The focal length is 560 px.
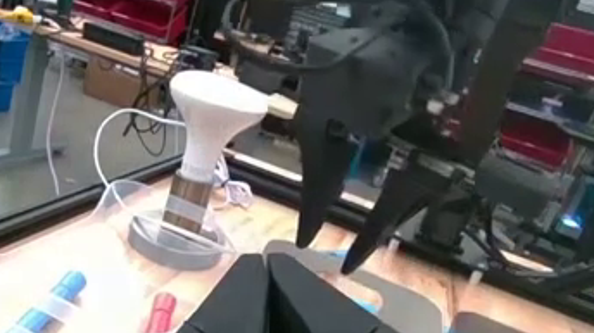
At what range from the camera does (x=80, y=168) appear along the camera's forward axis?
300.3cm

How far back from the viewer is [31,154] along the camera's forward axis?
2964 millimetres

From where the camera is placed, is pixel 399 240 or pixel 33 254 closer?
pixel 33 254

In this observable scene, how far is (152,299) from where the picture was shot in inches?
17.91

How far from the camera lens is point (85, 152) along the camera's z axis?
322.8cm

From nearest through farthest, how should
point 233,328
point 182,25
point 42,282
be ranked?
1. point 233,328
2. point 42,282
3. point 182,25

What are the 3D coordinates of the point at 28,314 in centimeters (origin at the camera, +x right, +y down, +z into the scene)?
(-14.9, 8.2, 28.9)

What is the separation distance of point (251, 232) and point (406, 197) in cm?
38.3

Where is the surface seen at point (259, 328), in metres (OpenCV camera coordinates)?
(-0.005, 0.022, 0.074)

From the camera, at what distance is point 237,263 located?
0.323ft

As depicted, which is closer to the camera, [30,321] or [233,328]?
[233,328]

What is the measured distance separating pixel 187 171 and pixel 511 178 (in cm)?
32.5

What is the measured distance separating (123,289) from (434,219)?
1.468 ft

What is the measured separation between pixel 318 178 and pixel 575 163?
384.7cm

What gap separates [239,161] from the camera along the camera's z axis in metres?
0.871

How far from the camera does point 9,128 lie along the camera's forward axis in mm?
3259

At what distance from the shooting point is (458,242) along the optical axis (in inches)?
30.18

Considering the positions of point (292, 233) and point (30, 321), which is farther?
point (292, 233)

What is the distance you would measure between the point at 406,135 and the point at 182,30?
15.361 feet

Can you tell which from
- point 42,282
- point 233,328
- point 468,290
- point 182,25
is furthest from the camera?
point 182,25

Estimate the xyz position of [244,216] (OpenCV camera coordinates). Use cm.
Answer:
(-6.9, 6.5, 71.5)

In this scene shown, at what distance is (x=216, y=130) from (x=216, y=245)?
0.389 feet

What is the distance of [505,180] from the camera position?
0.292m
